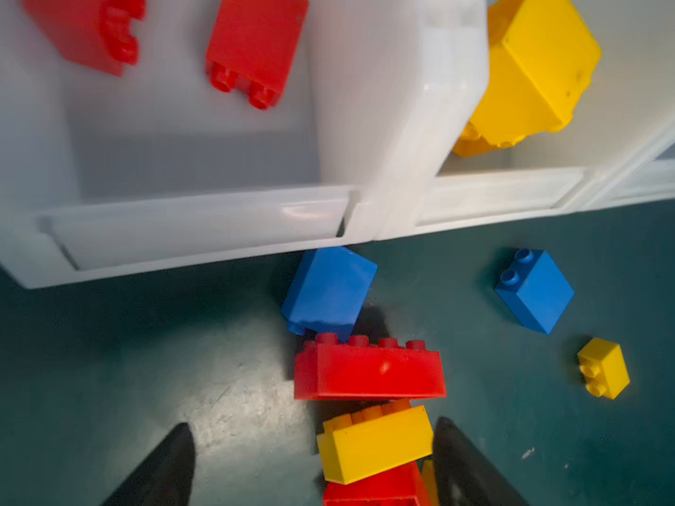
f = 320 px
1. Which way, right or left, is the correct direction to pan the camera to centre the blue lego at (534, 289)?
Right.
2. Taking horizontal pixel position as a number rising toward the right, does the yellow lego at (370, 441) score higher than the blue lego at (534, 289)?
No.
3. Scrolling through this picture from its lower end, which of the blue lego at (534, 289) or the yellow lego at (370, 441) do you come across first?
The yellow lego.
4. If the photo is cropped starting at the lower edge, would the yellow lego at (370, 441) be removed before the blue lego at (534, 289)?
Yes.
